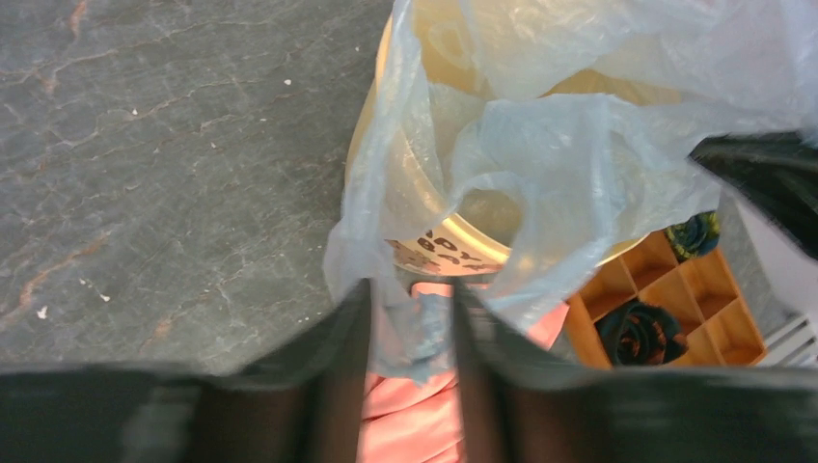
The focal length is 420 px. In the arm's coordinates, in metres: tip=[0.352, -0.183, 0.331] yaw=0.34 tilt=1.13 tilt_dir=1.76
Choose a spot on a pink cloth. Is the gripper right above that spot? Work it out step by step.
Pink cloth: at (410, 429)
Going straight down, the gripper lands at: (320, 313)
Offset right in the picture ≈ 0.092 m
Offset up in the picture ≈ -0.115 m
Picture right, in the arm's axes = (cos(yaw), sin(yaw)) = (cos(0.34), sin(0.34)) = (0.943, 0.333)
Picture up, in the arm's axes = (-sin(yaw), cos(yaw)) = (-0.333, 0.943)
Move = offset right · picture right + offset up · picture up = 0.092 · (0.943, 0.333) + (-0.115) · (-0.333, 0.943) = (0.125, -0.078) m
Goal = tip + move = (0.352, -0.183) + (0.125, -0.078) = (0.477, -0.261) m
Distance to move = √(0.125² + (-0.078)²) = 0.147 m
Lined up (within 0.02 m)? 0.147 ≥ 0.02, so no
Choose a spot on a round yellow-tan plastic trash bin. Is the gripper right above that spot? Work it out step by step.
Round yellow-tan plastic trash bin: at (461, 248)
Going straight down, the gripper lands at: (320, 313)
Offset right in the picture ≈ 0.069 m
Offset up in the picture ≈ 0.037 m
Picture right, in the arm's axes = (cos(yaw), sin(yaw)) = (cos(0.34), sin(0.34)) = (0.943, 0.333)
Picture up, in the arm's axes = (-sin(yaw), cos(yaw)) = (-0.333, 0.943)
Move = offset right · picture right + offset up · picture up = 0.069 · (0.943, 0.333) + 0.037 · (-0.333, 0.943) = (0.053, 0.058) m
Goal = tip + move = (0.352, -0.183) + (0.053, 0.058) = (0.405, -0.125) m
Distance to move = √(0.053² + 0.058²) = 0.079 m
Lined up (within 0.02 m)? 0.079 ≥ 0.02, so no
